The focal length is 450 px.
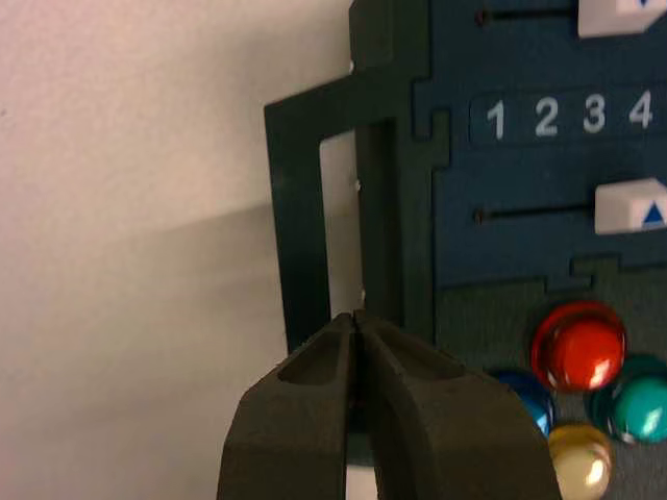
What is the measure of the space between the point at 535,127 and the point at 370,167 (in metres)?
0.050

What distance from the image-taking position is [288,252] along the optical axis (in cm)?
14.0

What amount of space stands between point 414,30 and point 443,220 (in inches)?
2.18

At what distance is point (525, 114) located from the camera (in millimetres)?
135

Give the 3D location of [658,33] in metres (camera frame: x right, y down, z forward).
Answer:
(0.095, -0.064, 0.133)

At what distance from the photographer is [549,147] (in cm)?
13.8

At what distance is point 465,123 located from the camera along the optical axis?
0.437 ft

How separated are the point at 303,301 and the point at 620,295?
0.107 m

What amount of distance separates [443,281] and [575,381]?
0.057m

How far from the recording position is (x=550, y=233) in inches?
5.71

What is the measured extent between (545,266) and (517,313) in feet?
0.059

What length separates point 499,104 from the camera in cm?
13.3

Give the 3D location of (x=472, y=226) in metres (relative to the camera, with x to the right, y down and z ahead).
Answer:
(0.043, -0.007, 0.142)

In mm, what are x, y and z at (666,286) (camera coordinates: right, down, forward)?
(113, 13, 154)

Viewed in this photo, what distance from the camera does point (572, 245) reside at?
14.7 cm

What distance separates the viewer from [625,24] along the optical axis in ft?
0.415

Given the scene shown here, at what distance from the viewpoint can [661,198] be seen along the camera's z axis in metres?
0.132
